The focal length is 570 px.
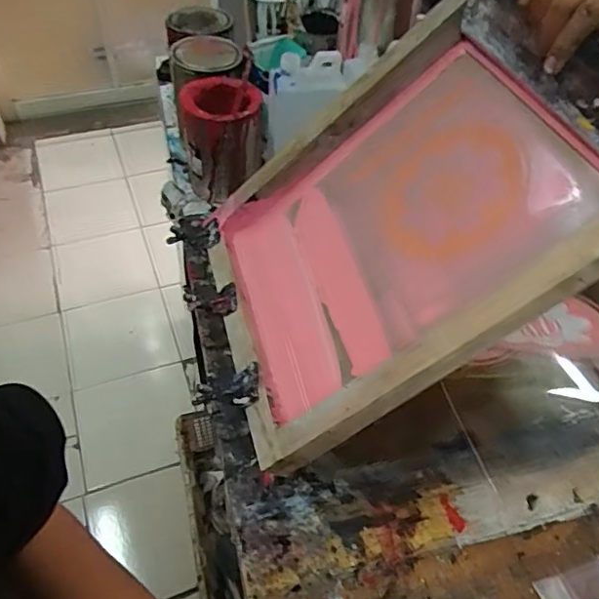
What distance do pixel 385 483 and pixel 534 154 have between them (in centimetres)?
35.7

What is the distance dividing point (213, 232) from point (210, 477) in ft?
2.749

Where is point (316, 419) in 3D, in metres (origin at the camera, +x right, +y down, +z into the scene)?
(0.015, 0.108, 0.514)

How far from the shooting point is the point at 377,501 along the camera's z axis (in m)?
0.574

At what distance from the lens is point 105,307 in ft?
5.874

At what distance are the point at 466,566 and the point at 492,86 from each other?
0.471 m

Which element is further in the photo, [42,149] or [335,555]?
[42,149]

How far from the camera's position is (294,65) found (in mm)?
722

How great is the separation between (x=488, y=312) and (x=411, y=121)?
30.7cm

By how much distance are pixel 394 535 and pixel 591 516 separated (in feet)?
0.672

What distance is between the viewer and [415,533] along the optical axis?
550 mm

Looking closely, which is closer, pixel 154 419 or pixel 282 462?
pixel 282 462

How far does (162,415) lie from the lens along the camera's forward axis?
60.19 inches

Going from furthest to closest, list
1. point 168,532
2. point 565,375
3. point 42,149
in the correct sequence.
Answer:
point 42,149
point 168,532
point 565,375

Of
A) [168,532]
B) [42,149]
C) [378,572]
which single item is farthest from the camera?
[42,149]

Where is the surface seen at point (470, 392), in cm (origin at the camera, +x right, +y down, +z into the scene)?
(19.8, 10.7, 65.2)

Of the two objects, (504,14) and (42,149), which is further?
(42,149)

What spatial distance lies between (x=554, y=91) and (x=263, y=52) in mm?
551

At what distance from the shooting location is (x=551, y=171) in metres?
0.510

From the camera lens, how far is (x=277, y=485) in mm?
576

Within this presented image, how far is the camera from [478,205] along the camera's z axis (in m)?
0.558

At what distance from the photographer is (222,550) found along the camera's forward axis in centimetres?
124.2

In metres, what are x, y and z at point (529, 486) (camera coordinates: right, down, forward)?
(0.238, 0.193, 0.584)
